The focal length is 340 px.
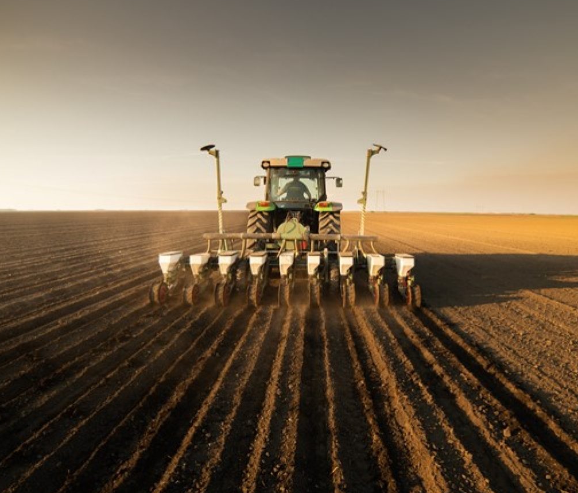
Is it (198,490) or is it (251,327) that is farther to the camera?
(251,327)

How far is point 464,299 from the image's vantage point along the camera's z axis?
6258 millimetres

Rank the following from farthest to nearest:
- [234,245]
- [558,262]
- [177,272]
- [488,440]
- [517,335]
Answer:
[234,245], [558,262], [177,272], [517,335], [488,440]

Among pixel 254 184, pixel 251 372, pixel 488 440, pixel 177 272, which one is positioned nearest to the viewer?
pixel 488 440

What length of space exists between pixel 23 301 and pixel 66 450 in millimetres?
5045

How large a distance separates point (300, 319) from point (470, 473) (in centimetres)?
324

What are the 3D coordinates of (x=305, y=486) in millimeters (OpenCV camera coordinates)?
(103, 1443, 2004)

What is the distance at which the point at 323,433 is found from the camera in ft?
8.18

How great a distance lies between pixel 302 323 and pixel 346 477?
294 centimetres

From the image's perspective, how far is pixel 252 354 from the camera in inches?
156

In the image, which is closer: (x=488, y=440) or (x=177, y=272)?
(x=488, y=440)

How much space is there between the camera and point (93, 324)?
5.08 m

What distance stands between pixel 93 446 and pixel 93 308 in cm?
393

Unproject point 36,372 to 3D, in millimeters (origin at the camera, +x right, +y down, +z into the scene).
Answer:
(-2592, 1303, 3656)

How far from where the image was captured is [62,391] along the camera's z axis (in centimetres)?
324

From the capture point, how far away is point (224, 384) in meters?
3.29

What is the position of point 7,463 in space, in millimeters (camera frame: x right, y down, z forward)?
(-1850, 1433, 2321)

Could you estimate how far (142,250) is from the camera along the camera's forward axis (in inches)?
544

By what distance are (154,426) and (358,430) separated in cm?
157

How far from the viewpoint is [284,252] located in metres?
6.02

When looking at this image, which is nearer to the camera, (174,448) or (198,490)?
(198,490)

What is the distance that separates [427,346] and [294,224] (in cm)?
354

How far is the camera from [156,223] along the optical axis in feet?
112
